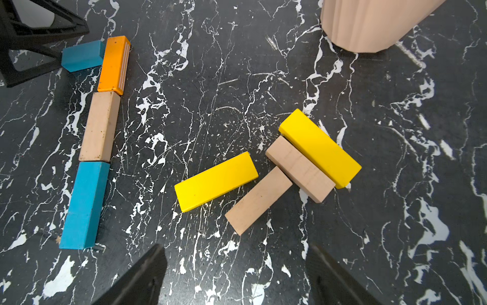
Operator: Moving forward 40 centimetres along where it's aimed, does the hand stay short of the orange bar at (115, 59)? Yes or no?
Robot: No.
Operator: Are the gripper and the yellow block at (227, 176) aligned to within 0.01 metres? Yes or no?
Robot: No.
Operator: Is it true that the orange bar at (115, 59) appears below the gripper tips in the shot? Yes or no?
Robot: No.
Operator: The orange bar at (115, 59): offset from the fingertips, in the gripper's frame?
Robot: 176 millimetres left, then 92 millimetres up, then 211 millimetres forward.
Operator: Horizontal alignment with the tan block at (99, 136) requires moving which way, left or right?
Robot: Left.
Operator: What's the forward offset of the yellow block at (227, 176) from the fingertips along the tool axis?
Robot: Approximately 97 millimetres.
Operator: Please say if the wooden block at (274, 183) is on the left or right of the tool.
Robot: Right.
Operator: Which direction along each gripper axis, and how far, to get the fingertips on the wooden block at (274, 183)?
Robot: 40 millimetres right, then 21 millimetres down, then 89 millimetres forward.
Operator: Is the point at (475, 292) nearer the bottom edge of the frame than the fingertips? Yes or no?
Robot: Yes.
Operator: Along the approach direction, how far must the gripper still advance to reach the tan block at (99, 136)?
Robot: Approximately 137 millimetres.
